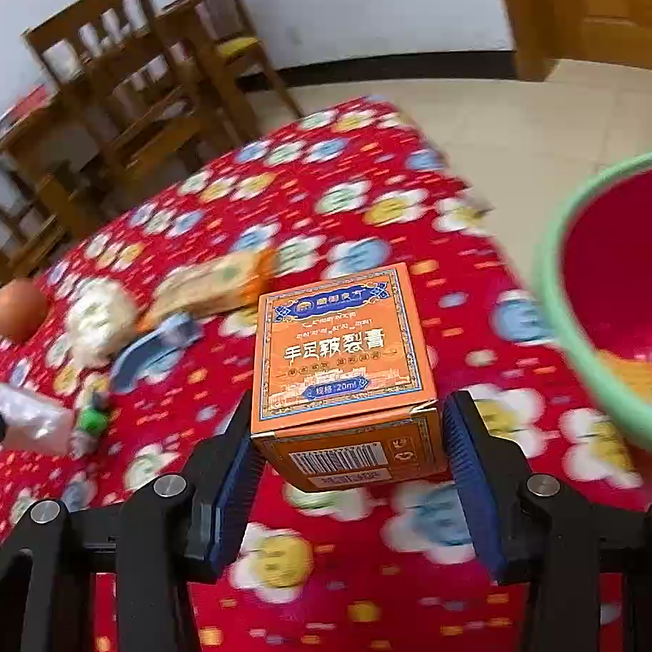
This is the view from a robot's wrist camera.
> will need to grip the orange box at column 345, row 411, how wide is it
0.042 meters.
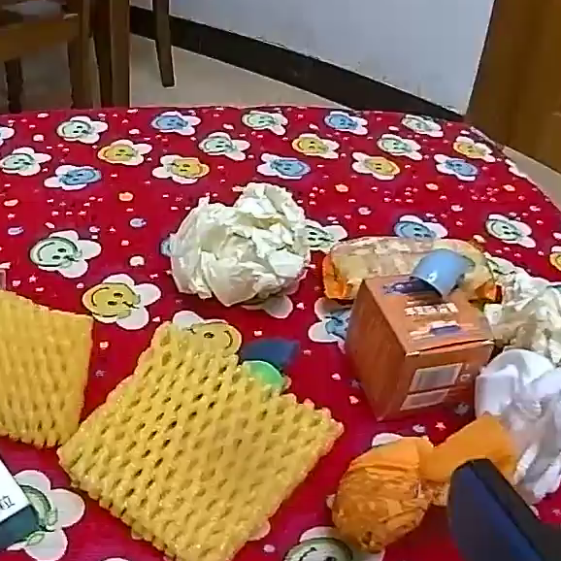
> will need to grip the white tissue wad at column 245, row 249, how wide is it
0.068 meters.
